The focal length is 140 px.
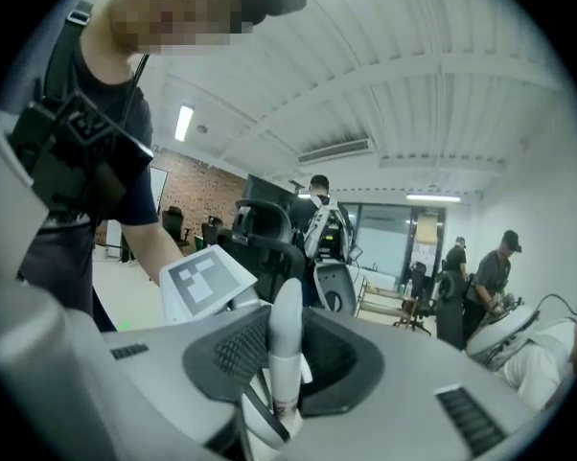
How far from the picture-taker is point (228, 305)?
0.12m

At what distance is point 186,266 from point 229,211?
158.38 inches

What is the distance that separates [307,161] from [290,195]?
4.060 feet

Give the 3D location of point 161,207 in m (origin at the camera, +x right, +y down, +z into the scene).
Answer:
(-2.858, -0.525, 2.608)

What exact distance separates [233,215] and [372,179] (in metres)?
3.85

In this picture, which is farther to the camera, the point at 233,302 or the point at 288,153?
the point at 288,153

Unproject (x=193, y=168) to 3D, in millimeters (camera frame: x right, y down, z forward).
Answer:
(-2314, -1523, 2978)

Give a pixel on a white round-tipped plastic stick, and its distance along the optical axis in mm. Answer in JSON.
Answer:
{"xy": [286, 325], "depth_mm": 88}

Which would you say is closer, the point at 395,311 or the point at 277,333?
the point at 277,333

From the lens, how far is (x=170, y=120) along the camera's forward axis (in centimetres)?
199.6

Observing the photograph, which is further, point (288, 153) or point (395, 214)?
point (395, 214)

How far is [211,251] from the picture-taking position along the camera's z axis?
5.89 inches

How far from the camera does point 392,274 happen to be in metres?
3.49

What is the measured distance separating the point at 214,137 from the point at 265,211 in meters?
3.30

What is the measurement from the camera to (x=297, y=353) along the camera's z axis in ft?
0.28

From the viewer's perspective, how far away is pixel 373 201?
13.090 feet

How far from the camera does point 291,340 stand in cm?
8.4

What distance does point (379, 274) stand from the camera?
11.628ft
